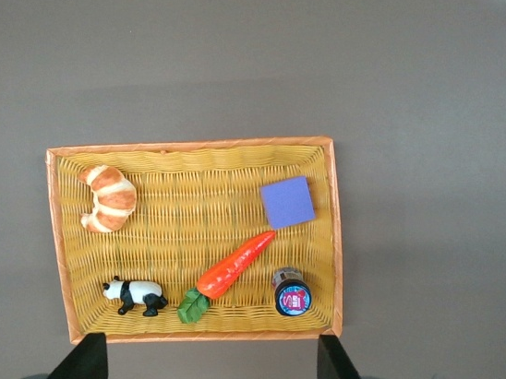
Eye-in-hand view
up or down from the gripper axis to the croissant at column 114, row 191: up
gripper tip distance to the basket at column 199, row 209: 399 millimetres
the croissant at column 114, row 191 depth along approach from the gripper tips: 348 millimetres
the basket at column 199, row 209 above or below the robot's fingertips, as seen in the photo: above
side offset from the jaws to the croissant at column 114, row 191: 161 millimetres left
